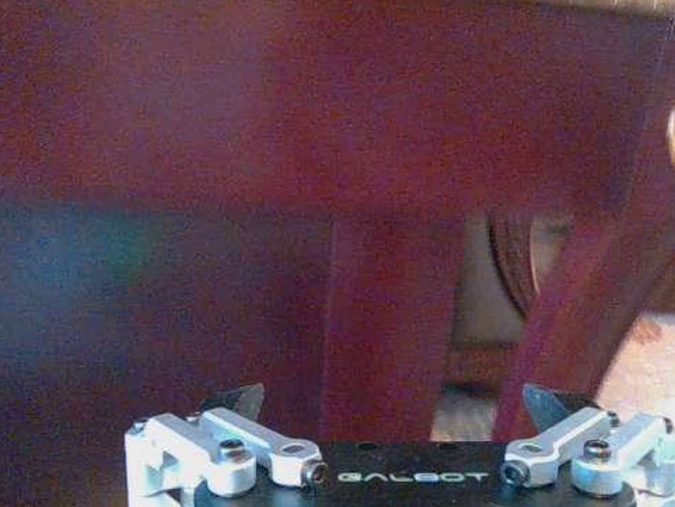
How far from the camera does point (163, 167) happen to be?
0.867ft

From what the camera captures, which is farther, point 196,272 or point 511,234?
point 511,234

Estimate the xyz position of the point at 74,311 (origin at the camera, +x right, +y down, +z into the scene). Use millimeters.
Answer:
(-325, 73, 695)

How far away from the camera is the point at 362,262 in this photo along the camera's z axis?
734 mm

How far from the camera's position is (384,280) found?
0.75m

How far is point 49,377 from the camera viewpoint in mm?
715

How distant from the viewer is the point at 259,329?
0.74 metres

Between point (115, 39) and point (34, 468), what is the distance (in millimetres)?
702

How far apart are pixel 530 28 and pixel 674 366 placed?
1.51 m

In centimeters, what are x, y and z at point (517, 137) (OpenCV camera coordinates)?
(9.3, -6.0, 27.9)

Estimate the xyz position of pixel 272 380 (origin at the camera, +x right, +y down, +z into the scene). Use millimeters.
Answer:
(-89, 177, 764)

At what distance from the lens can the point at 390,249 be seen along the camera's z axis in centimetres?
73.4

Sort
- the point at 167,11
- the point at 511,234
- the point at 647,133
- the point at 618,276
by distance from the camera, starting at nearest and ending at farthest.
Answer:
1. the point at 167,11
2. the point at 647,133
3. the point at 618,276
4. the point at 511,234

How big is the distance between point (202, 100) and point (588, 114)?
19.4 centimetres

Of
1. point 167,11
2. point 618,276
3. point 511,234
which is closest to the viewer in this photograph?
point 167,11

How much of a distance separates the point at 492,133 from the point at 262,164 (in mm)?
117

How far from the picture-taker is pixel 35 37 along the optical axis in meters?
0.24

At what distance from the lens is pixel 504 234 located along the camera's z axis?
1.06 meters

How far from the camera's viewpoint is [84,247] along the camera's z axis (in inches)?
26.56

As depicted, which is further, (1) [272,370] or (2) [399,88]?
(1) [272,370]

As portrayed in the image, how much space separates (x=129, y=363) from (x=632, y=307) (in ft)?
1.99

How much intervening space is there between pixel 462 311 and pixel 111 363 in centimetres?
66.7
